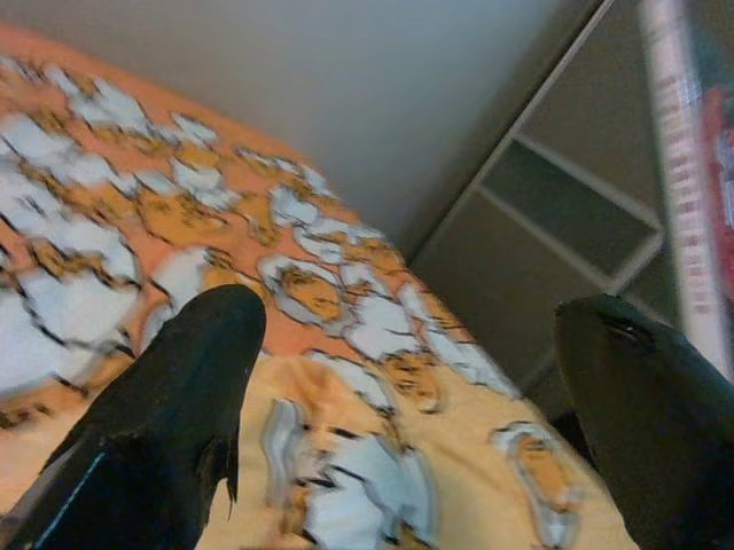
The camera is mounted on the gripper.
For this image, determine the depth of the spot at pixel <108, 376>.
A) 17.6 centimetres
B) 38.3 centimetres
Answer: B
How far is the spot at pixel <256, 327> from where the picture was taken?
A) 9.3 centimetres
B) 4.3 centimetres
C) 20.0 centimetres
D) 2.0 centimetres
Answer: A
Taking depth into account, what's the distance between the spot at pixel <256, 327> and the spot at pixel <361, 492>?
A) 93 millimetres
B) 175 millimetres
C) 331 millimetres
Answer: C
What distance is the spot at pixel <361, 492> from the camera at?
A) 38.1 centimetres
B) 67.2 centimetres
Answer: A
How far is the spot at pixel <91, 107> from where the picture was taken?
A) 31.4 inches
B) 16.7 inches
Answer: A
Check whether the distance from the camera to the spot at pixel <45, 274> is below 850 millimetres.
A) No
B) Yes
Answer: B
